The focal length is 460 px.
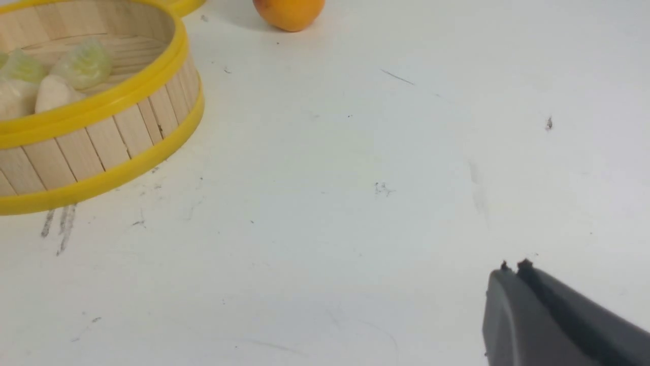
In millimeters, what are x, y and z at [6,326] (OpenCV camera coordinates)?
(-178, 73, 250)

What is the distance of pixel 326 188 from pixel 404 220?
0.060 metres

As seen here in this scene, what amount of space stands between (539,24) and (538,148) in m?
0.222

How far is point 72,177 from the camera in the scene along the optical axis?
0.308 metres

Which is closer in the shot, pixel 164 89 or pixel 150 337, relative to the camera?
pixel 150 337

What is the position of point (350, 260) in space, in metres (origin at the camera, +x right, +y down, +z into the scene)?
(0.009, 0.041, 0.276)

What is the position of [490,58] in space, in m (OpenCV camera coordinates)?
(0.151, -0.129, 0.448)

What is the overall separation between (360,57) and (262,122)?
138 mm

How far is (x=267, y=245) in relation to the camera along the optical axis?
286 mm

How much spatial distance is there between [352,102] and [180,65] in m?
0.143

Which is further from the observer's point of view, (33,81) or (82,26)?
(82,26)

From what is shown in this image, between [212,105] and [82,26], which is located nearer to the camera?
[212,105]

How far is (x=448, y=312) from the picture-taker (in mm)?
248

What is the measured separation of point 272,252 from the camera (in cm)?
28.2

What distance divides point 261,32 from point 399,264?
0.342 meters

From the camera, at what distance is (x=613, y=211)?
29.7 centimetres

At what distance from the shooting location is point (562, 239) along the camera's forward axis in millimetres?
282

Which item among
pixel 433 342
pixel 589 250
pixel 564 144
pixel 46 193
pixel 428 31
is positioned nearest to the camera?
pixel 433 342

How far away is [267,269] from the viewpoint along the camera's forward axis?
272mm

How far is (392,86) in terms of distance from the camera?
1.369ft

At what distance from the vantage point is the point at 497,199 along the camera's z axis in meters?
0.309

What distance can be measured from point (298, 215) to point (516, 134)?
0.603 ft

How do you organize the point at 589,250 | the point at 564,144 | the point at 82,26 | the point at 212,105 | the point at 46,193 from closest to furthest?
the point at 589,250 → the point at 46,193 → the point at 564,144 → the point at 212,105 → the point at 82,26
